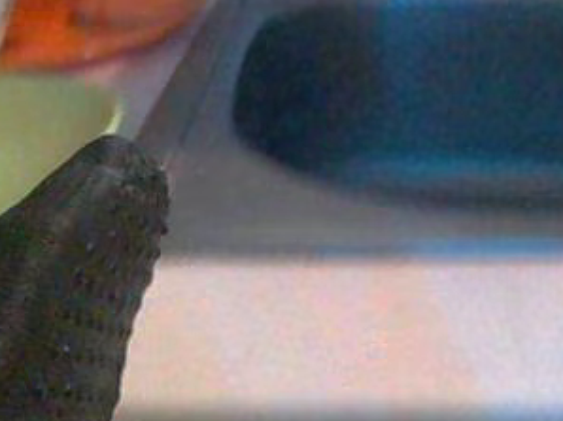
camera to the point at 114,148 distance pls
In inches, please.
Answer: 3.8 inches
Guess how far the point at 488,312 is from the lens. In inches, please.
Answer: 9.4 inches
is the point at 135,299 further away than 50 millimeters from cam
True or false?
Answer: true
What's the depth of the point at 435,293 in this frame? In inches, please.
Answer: 9.7 inches
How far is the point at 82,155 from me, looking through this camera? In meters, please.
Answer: 0.094 meters
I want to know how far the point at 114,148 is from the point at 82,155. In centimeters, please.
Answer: 0.4 centimeters
